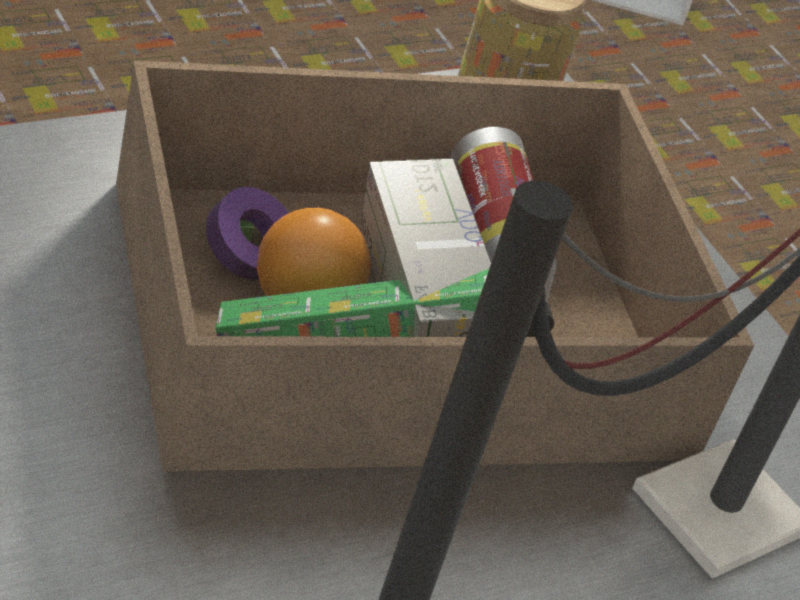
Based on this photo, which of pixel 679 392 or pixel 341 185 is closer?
pixel 679 392

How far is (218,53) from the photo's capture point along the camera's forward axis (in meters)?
2.977

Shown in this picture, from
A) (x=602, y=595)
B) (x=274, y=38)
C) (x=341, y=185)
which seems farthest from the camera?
(x=274, y=38)

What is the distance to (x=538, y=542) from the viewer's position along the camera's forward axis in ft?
4.082

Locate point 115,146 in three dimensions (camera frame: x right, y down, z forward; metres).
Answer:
(-0.230, -0.124, 1.459)

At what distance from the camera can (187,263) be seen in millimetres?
1371

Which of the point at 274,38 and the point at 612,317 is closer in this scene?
the point at 612,317

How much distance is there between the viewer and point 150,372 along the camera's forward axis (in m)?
1.266

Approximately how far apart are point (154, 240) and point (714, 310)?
1.319ft

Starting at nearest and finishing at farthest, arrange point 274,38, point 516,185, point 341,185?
point 516,185
point 341,185
point 274,38

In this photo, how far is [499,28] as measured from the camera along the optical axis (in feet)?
4.850

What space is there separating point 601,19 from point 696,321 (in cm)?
206.3

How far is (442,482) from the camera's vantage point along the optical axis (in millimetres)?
1010

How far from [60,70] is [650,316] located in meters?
1.666

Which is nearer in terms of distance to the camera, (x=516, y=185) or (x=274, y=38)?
(x=516, y=185)

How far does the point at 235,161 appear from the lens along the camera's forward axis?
142.5 cm

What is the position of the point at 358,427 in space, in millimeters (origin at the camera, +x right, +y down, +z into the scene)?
(-28, 87, 1230)

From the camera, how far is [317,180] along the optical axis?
1.457m

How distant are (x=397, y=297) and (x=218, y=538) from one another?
0.681 ft

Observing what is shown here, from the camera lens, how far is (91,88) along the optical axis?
283.5 centimetres

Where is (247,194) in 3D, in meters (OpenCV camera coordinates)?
(-0.116, -0.080, 1.375)

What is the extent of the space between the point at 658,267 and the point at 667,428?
0.145 metres

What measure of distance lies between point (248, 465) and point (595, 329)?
329 mm
